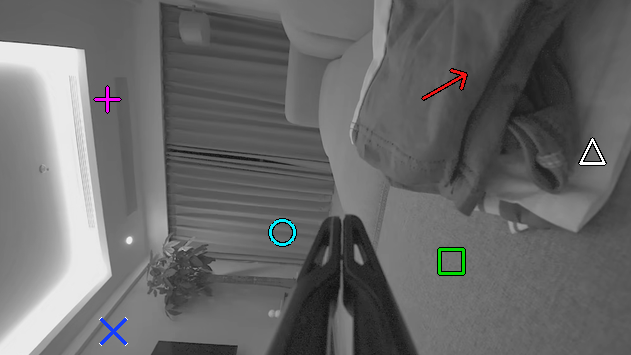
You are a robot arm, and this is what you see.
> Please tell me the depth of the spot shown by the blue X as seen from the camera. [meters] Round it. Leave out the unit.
3.0
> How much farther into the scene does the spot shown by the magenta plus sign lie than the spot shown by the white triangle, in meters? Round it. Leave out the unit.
3.1
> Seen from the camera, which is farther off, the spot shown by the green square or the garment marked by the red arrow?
spot shown by the green square
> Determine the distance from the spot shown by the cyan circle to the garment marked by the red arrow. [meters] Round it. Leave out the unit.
4.2
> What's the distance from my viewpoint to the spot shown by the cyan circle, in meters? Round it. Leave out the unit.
4.2
